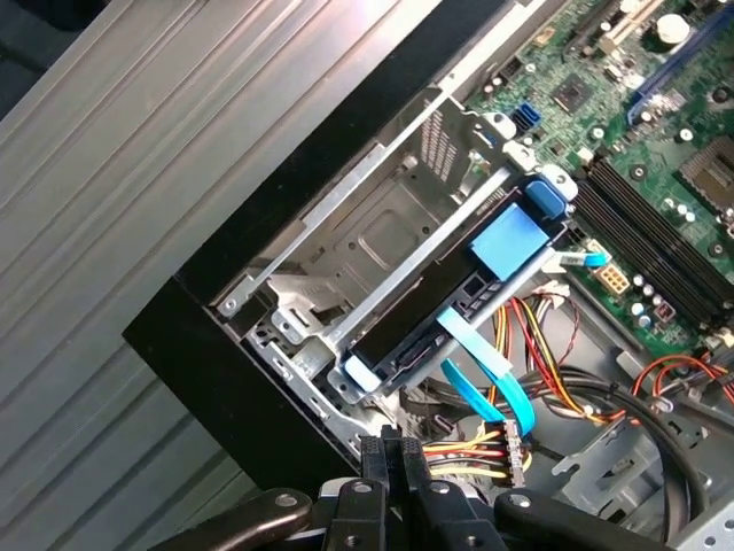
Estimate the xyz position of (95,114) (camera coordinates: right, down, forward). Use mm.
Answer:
(-226, -140, 374)

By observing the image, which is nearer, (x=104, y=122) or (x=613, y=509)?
(x=613, y=509)

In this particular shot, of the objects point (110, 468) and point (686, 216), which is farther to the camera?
point (110, 468)

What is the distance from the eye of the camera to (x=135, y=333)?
18.6 centimetres

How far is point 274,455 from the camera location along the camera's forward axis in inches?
7.11

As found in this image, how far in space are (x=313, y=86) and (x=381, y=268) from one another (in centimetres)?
15.4

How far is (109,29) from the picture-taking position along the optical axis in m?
0.370

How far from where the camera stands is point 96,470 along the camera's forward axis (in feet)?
1.238

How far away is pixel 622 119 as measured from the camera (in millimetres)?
312

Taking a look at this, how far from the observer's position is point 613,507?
318 mm

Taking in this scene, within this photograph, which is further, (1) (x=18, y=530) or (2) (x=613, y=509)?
(1) (x=18, y=530)

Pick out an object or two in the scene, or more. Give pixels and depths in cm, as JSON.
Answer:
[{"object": "disk", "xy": [459, 299], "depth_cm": 19.2}]

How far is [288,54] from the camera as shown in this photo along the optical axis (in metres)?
0.358

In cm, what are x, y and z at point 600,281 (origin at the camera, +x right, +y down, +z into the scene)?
(16.3, 0.0, 31.6)

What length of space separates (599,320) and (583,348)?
0.076ft

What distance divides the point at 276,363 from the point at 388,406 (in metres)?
0.096

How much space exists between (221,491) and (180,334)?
24.0cm

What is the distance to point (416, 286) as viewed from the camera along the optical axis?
7.63 inches
